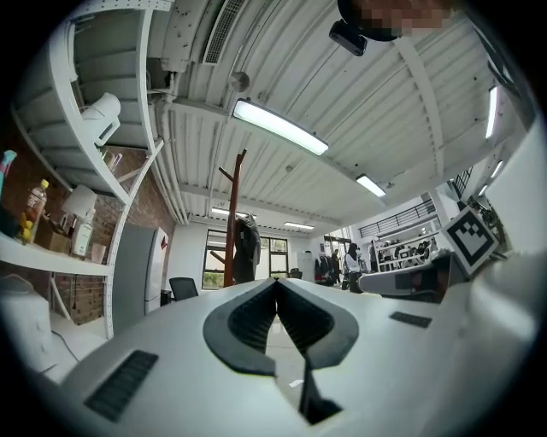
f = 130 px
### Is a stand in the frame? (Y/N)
Y

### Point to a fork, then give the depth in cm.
fork not found

